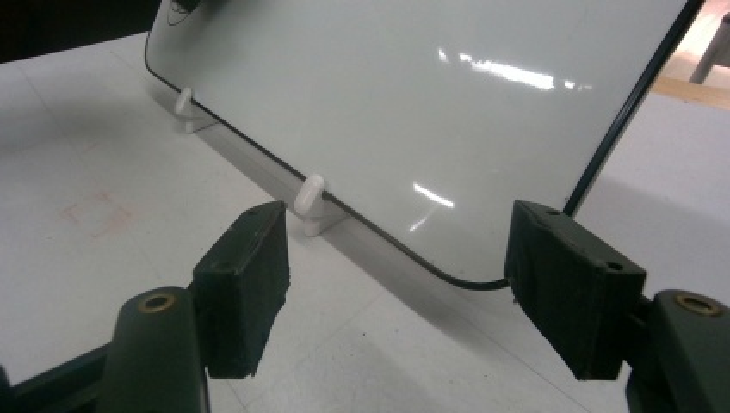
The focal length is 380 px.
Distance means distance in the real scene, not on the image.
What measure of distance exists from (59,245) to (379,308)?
0.628 ft

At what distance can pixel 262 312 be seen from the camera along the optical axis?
7.8cm

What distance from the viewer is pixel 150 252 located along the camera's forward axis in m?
0.211

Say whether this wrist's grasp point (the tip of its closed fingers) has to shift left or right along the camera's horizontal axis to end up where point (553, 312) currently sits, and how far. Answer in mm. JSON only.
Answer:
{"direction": "right", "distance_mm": 32}

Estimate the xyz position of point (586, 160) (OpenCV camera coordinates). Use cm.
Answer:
(7.8, -1.6, 13.2)

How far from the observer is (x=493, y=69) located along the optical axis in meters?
0.155

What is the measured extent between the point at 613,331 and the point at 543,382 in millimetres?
97

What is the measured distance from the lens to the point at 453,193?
0.520ft

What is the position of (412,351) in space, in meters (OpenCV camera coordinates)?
(0.021, 0.063, 0.161)

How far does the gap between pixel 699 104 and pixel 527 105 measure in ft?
0.919

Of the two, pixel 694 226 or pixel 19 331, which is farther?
pixel 694 226

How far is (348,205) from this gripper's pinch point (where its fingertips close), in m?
0.079

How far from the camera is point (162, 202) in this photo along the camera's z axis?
24.3 centimetres

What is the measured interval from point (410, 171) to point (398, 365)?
0.277ft

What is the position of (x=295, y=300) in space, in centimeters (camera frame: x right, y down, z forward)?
(-3.4, 4.6, 18.3)

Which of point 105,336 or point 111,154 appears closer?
point 105,336

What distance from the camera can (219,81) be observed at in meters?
0.272

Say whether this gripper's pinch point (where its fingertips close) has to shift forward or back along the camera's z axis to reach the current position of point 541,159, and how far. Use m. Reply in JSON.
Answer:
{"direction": "forward", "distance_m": 0.028}

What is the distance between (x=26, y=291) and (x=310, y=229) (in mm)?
150

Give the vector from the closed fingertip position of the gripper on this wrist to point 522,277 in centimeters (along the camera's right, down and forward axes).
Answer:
(3.0, 1.1, -2.0)

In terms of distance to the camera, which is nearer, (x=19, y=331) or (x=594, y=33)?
(x=594, y=33)

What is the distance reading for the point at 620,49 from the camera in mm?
129

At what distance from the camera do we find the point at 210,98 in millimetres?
277

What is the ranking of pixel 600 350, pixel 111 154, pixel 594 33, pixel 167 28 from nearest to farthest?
1. pixel 600 350
2. pixel 594 33
3. pixel 111 154
4. pixel 167 28

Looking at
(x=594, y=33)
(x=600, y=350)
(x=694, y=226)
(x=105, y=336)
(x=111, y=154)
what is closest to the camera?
(x=600, y=350)

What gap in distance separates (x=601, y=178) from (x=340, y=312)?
194 mm

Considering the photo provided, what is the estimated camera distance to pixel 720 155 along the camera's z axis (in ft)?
0.848
